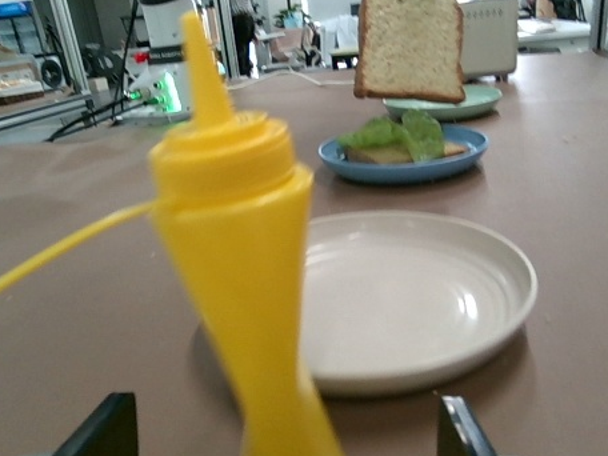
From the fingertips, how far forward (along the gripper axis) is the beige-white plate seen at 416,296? 16.2 cm
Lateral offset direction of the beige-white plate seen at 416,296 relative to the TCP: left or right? right
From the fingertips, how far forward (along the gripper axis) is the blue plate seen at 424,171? 37.5 cm
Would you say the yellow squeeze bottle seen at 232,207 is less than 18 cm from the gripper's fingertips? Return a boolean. true
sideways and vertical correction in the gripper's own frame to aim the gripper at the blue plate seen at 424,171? right 11.5 cm / up 6.6 cm
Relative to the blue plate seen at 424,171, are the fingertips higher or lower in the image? lower
